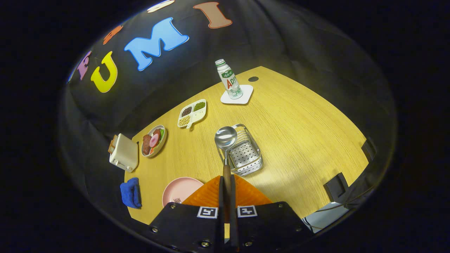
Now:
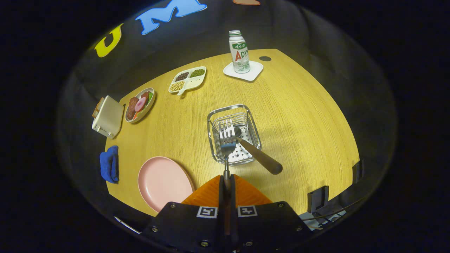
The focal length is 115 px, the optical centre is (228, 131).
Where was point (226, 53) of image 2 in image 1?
[219, 82]
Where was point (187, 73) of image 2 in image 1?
[190, 108]
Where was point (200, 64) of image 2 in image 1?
[200, 97]
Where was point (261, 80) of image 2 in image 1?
[254, 100]
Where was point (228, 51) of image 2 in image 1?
[220, 80]
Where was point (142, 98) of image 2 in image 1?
[155, 135]
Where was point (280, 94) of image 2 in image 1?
[271, 108]
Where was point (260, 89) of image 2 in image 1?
[255, 109]
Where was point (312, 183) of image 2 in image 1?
[324, 175]
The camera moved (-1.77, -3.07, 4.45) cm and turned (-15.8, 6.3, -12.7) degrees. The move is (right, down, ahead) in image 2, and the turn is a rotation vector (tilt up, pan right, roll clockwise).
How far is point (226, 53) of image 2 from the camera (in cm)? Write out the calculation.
Match in image 1: (219, 82)
Lens distortion: too large to triangulate
Depth by eye ~ 50.5 cm
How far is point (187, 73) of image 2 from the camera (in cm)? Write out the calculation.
Match in image 1: (190, 108)
Lens distortion: too large to triangulate
Depth by eye ~ 44.1 cm
